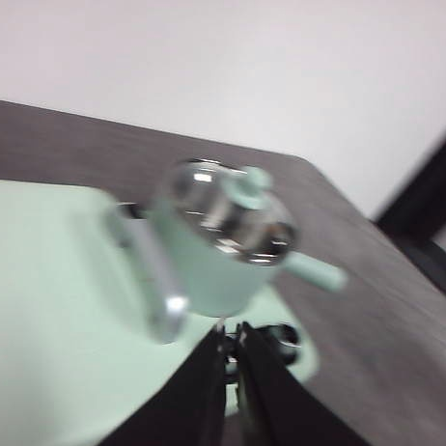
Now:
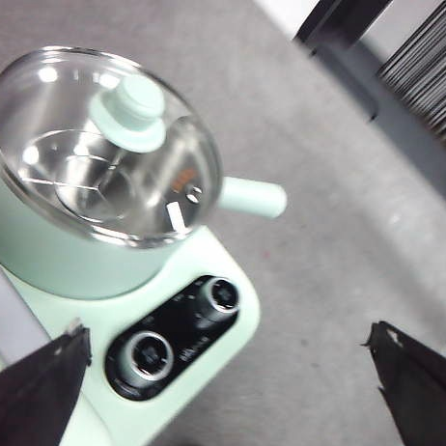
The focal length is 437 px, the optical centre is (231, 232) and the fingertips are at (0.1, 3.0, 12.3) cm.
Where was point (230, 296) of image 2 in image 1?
[293, 337]
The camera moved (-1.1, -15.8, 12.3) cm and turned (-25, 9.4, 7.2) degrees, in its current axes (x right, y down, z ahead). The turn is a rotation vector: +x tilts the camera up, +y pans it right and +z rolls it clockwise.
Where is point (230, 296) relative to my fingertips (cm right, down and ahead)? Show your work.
In image 1: (293, 337)
Lens distortion: small
Corrected for the turn = (293, 337) rotated by (25, -9.4, -7.2) degrees = (220, 139)
Shift in y = 139 - 296 = -157 px
Pixels from centre = 139 - 232 = -93 px
Depth = (focal length · move down - pixels from centre · move ahead) / shift = (437 · (-15.8) - (-93) · 12.3) / (-157) = (-6904.6 - (-1143.9)) / (-157) = -5760.7 / (-157) = 36.7 cm
Right of the camera = (x - centre x) · depth / focal length = (230 - 231) · 36.7 / 437 = -0.1 cm
Down from the camera = (y - centre y) · depth / focal length = (296 - 232) · 36.7 / 437 = 5.4 cm
Offset = (right, down, depth) - fingertips = (-0.1, 5.4, 36.7) - (0.1, 3.0, 12.3) = (-0.2, 2.4, 24.4) cm
Between the fingers? no
